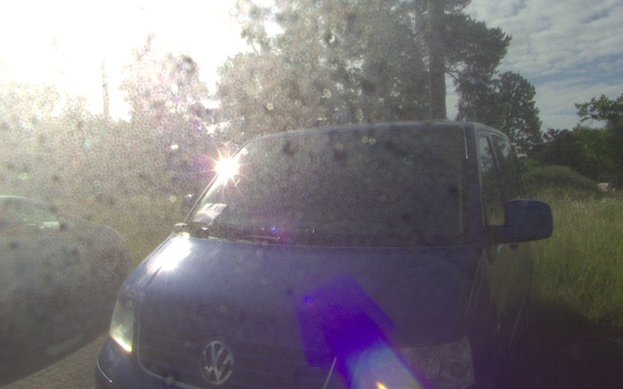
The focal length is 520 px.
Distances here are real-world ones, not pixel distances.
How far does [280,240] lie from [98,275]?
5537 millimetres

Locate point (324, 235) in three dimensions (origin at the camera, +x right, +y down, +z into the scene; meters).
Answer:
(0.06, 0.19, 2.50)

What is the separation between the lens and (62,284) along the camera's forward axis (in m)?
6.47

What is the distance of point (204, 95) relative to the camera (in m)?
58.7

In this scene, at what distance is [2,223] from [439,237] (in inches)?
215

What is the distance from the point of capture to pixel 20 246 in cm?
593

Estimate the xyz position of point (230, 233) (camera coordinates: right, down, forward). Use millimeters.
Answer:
(-437, 203, 2758)

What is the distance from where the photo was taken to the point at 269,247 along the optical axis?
251 cm

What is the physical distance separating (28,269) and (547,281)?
6174mm

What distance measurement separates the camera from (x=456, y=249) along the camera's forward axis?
234 centimetres

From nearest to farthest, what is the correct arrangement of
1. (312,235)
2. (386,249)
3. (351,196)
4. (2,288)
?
(386,249)
(312,235)
(351,196)
(2,288)

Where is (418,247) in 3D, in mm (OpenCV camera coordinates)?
(470, 227, 2391)

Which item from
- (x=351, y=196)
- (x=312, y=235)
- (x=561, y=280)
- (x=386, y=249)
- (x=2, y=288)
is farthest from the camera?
(x=561, y=280)

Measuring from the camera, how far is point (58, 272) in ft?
21.0

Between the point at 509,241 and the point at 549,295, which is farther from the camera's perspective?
the point at 549,295

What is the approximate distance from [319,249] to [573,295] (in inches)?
178

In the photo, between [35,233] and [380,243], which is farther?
[35,233]

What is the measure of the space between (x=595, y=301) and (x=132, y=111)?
64.5m

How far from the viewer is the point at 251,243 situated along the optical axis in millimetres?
2583

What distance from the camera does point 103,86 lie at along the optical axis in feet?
103

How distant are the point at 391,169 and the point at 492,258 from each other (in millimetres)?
3230

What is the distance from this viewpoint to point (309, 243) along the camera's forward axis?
255cm

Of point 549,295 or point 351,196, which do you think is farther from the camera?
point 549,295
